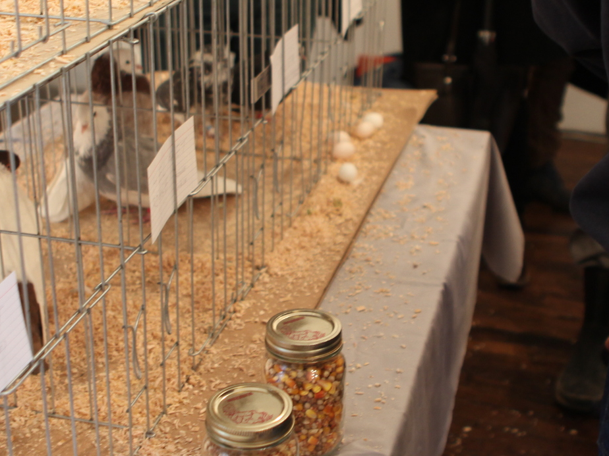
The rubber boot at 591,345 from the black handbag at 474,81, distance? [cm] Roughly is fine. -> 54 cm.
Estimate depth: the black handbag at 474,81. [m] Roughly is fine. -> 2.25 m.
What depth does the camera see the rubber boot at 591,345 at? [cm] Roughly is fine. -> 197 cm.
